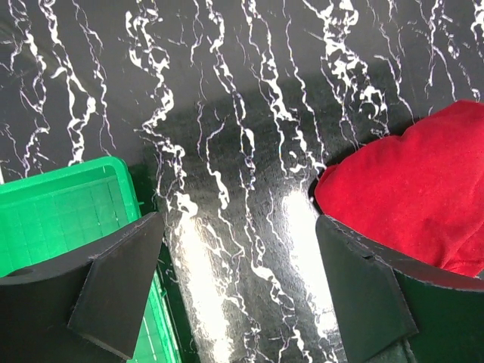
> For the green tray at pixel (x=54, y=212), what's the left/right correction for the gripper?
left: 0.259 meters
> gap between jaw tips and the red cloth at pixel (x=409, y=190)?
about 0.278 meters
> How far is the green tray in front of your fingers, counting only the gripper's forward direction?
about 0.149 meters
